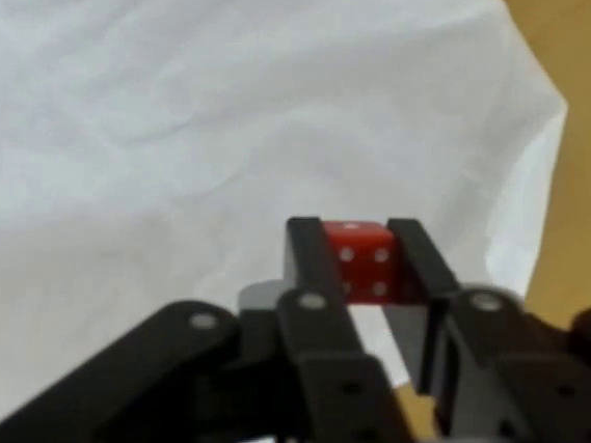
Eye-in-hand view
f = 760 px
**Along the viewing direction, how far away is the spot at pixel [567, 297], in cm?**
approx. 22.6 centimeters

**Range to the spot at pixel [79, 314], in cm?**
approx. 20.6 centimeters

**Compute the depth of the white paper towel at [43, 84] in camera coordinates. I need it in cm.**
approx. 19.2 centimeters

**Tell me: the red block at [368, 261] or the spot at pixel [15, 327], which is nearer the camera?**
the red block at [368, 261]

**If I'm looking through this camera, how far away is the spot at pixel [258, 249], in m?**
approx. 0.206 meters

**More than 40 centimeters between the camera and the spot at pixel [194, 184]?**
no

